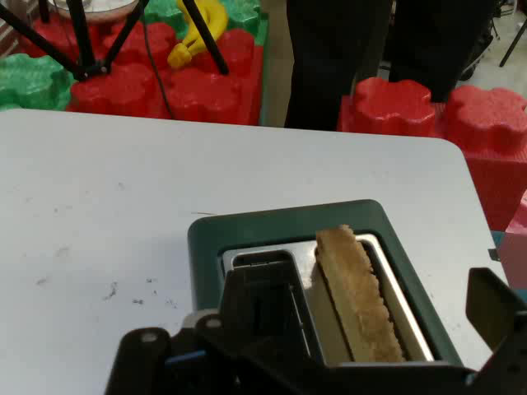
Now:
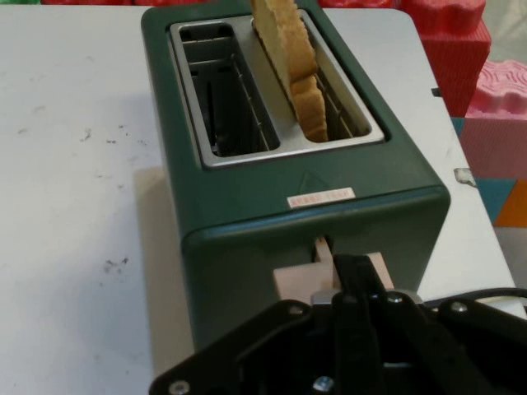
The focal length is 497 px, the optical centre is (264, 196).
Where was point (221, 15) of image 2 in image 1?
[279, 239]
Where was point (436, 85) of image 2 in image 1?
[492, 244]
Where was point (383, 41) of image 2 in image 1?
[431, 180]
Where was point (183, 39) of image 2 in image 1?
[235, 264]
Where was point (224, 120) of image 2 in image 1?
[270, 328]
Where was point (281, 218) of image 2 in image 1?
out of view
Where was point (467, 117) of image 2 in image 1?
[507, 231]
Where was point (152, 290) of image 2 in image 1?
out of view
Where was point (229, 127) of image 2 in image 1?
[275, 334]
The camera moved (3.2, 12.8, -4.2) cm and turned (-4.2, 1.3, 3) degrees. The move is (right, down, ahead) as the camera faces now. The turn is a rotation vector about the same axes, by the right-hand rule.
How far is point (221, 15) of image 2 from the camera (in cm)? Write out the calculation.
In image 1: (279, 239)
Lens distortion: small
With the camera's turn undone = (279, 239) rotated by (4.2, -1.3, -3) degrees = (269, 202)
Disparity in y = 202 − 15 = 187 px
Pixels from centre = 202 − 196 = 6 px
Depth = (focal length × move down − pixels from centre × move ahead) / disparity = (497 × 12.8 − 6 × (-4.2)) / 187 = (6361.6 − (-25.2)) / 187 = 6386.8 / 187 = 34.2 cm
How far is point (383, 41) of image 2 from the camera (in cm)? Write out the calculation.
In image 1: (431, 180)
Lens distortion: small
With the camera's turn undone = (431, 180) rotated by (4.2, -1.3, -3) degrees = (417, 135)
Disparity in y = 135 − 41 = 94 px
Pixels from centre = 135 − 196 = -61 px
Depth = (focal length × move down − pixels from centre × move ahead) / disparity = (497 × 12.8 − (-61) × (-4.2)) / 94 = (6361.6 − 256.2) / 94 = 6105.4 / 94 = 65.0 cm
